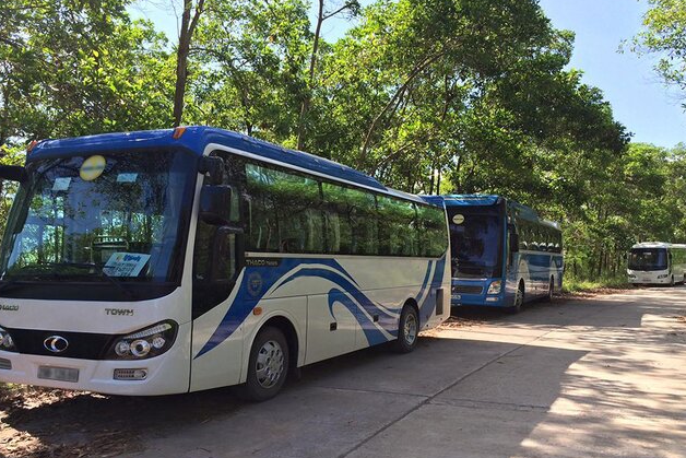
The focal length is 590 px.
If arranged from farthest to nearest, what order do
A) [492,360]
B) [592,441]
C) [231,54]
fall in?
[231,54] → [492,360] → [592,441]

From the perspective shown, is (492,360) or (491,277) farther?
(491,277)

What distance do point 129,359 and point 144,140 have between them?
2115 mm

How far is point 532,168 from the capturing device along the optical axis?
904 inches

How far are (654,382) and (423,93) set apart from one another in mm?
14589

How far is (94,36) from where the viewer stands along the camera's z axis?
31.3 ft

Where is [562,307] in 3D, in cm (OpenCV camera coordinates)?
(766, 275, 2061)

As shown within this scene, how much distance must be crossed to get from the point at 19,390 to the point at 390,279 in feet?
18.2

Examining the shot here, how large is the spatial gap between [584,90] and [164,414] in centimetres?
1755

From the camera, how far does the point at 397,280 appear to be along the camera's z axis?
32.7 ft

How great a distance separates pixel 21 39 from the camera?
9.40 meters

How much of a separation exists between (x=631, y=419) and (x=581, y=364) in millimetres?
3254

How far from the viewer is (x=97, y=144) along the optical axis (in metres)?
5.93

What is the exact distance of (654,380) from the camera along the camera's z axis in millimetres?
8218

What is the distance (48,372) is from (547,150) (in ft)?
76.2

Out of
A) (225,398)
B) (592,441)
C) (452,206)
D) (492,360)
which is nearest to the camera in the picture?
(592,441)

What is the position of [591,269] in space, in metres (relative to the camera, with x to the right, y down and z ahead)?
(18.54, 3.02, 44.04)

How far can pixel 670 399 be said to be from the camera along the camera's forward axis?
7097 millimetres

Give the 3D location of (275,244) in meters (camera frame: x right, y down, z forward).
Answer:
(-0.78, 0.18, 6.82)

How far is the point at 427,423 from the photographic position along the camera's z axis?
19.2ft

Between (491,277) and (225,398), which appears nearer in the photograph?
(225,398)

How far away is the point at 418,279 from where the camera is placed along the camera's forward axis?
1086cm

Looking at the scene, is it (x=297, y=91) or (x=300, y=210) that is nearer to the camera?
(x=300, y=210)
